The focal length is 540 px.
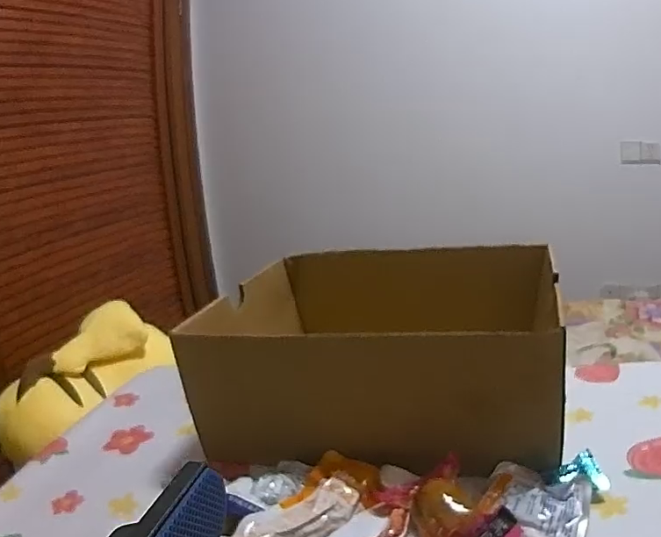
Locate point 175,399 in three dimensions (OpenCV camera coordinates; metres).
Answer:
(-0.181, 0.143, 0.587)

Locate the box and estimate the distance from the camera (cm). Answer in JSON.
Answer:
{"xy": [376, 390], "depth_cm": 37.1}

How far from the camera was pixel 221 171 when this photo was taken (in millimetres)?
2497

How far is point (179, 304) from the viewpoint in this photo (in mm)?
1482

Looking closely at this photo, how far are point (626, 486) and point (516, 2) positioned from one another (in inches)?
80.94

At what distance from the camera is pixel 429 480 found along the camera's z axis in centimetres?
32.7

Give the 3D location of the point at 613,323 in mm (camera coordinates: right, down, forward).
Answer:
(735, 138, 1273)

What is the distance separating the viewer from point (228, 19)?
2312mm

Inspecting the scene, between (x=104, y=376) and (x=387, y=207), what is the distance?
1622mm

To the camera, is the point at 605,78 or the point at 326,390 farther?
the point at 605,78

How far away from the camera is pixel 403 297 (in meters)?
0.59

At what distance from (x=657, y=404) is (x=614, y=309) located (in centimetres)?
105.7

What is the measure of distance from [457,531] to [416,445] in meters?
0.09

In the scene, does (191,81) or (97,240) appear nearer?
(97,240)

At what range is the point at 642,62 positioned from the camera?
5.801 feet

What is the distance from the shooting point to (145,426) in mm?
531

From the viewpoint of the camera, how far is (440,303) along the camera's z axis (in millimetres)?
577

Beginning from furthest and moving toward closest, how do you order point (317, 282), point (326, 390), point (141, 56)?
point (141, 56)
point (317, 282)
point (326, 390)
